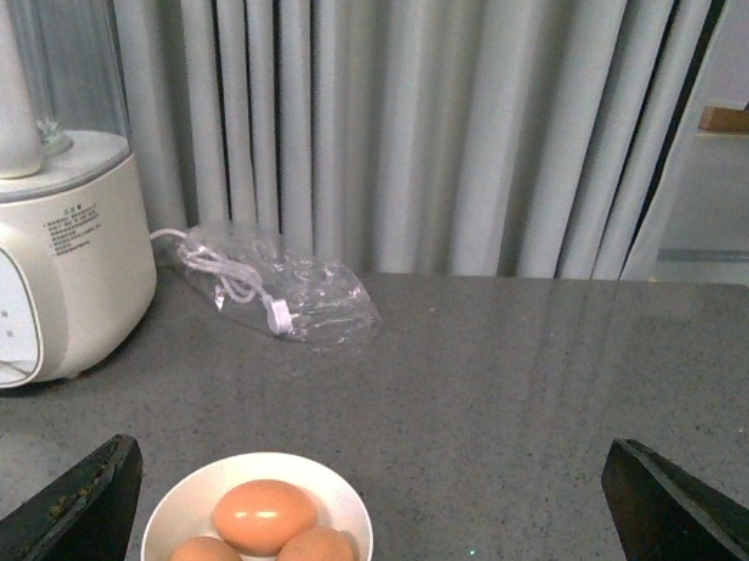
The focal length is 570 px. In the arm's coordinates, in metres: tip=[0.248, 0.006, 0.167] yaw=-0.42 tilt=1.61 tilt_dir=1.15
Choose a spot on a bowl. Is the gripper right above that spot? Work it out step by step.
Bowl: pixel (182, 512)
Spot straight below the gripper: below the picture
Offset right in the picture ~ -0.089 m
Offset up in the picture ~ 0.157 m
Picture right, in the arm's axes = (cos(yaw), sin(yaw)) = (cos(-0.42), sin(-0.42)) = (0.913, -0.408)
Picture up, in the arm's axes = (-sin(yaw), cos(yaw)) = (0.408, 0.913)
Move = offset right * picture right + offset up * picture up = -0.089 * (0.913, -0.408) + 0.157 * (0.408, 0.913) = (-0.017, 0.180) m
New position = tip + move = (0.248, 0.006) + (-0.017, 0.180) = (0.231, 0.186) m
Length of the move = sqrt((-0.017)**2 + 0.180**2) = 0.181 m
Lined up (within 0.02 m)? 0.181 >= 0.02, so no
